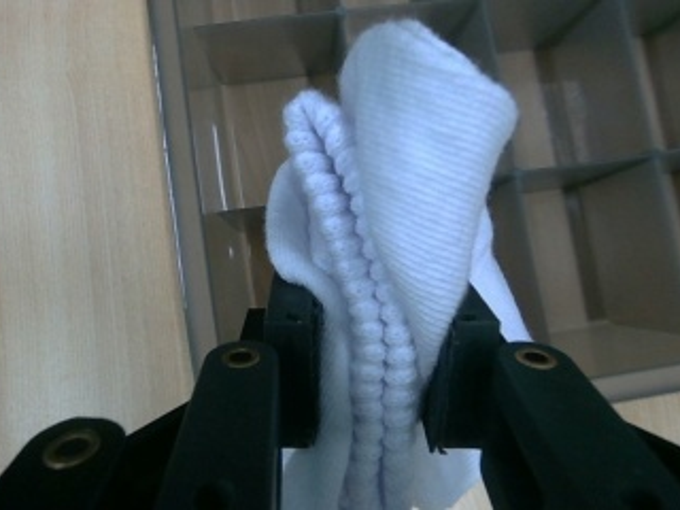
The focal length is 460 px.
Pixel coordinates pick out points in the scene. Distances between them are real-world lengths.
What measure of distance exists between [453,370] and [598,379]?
94mm

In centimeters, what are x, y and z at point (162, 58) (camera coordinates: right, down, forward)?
(-5.6, -6.2, 14.3)

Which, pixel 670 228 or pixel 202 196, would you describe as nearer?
pixel 202 196

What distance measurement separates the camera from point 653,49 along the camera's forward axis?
0.804 feet

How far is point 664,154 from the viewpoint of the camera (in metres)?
0.189

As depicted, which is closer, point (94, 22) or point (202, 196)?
point (202, 196)

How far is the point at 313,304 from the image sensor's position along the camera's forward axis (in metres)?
0.086

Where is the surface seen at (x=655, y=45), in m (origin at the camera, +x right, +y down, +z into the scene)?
(0.163, -0.108, 0.245)

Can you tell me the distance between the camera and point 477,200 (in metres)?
0.079

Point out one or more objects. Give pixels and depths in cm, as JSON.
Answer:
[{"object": "folded white sock", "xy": [402, 179], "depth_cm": 7.8}]

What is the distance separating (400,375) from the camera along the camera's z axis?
84 mm

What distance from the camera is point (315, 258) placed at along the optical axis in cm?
9.1

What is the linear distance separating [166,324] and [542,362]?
178mm

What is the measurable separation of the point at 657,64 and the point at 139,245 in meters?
0.277

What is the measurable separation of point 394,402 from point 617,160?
0.515 ft

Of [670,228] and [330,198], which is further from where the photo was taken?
[670,228]

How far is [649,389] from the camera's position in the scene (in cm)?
15.0

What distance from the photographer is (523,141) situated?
23.4 centimetres
